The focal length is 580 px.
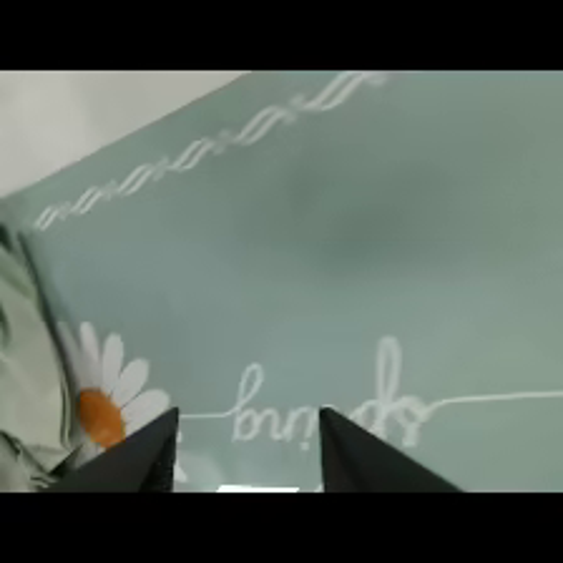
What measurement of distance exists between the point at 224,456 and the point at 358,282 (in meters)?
0.12

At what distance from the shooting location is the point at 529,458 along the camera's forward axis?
0.21m

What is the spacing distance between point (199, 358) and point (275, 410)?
46mm

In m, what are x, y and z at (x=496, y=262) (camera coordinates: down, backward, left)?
(-0.017, -0.193, -0.084)

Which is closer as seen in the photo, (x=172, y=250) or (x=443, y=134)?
(x=443, y=134)

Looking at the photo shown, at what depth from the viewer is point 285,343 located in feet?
0.82

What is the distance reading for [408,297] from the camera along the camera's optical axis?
0.21 m

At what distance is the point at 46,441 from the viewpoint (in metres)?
0.36

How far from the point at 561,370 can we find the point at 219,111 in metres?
0.16

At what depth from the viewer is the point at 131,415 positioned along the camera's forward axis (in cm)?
32.4

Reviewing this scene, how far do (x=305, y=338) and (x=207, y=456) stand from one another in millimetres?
97

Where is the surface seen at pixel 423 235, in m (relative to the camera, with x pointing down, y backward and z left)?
(-0.028, -0.204, -0.063)

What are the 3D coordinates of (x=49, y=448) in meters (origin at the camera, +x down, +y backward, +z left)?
(0.085, -0.362, 0.123)

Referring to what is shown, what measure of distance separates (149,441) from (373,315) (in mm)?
104

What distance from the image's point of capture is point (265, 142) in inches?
8.90

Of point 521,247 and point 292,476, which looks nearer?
point 521,247

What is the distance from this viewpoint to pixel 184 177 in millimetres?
252

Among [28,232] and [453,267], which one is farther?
[28,232]

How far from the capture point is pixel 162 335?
29.1 centimetres

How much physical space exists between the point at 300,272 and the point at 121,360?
0.13 metres

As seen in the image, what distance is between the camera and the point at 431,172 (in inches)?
7.71
